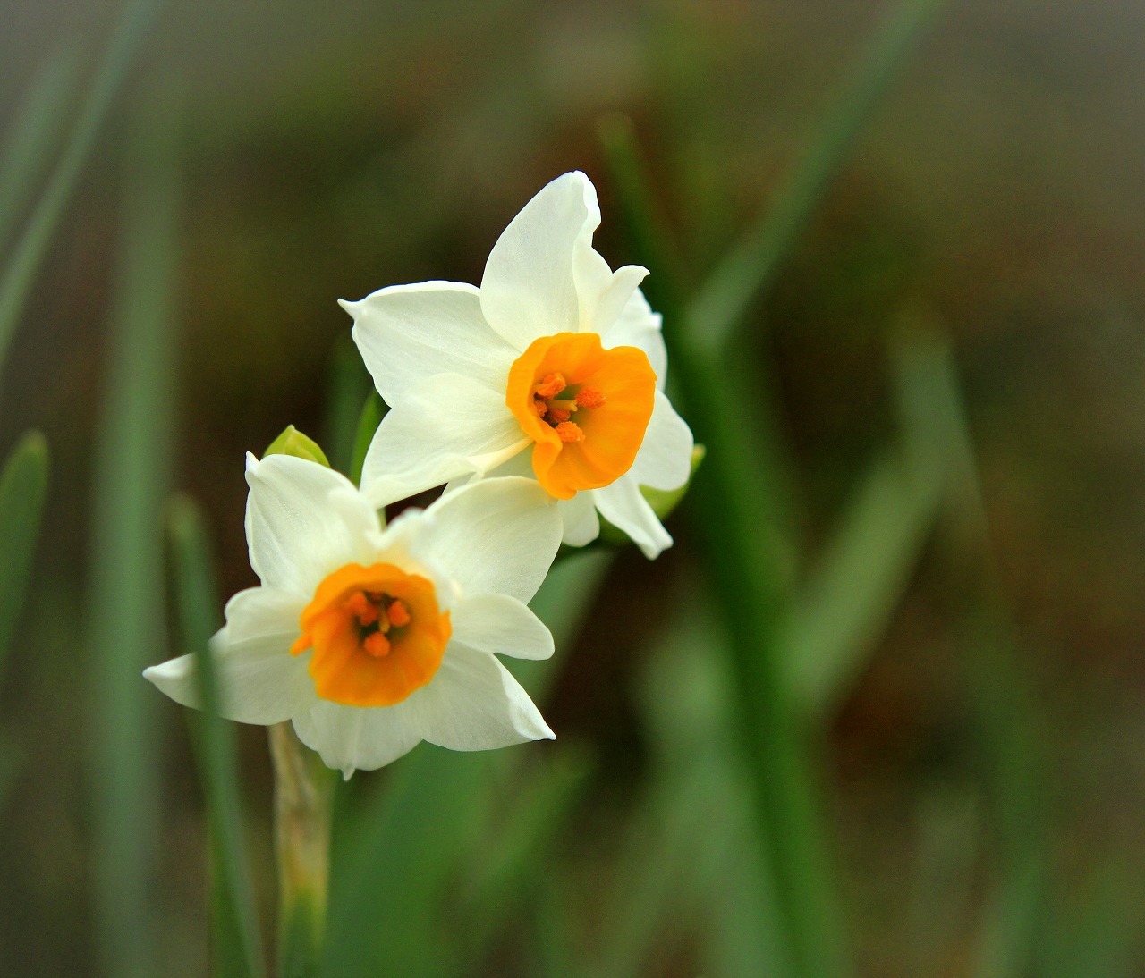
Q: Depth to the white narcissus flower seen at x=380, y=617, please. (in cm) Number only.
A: 12.3
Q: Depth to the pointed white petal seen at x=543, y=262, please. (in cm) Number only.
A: 12.1
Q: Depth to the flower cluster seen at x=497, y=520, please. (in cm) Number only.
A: 11.7
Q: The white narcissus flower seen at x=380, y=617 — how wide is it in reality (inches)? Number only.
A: 1.3
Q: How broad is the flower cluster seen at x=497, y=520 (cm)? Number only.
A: 3.7
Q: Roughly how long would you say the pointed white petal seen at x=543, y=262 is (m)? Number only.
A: 0.016
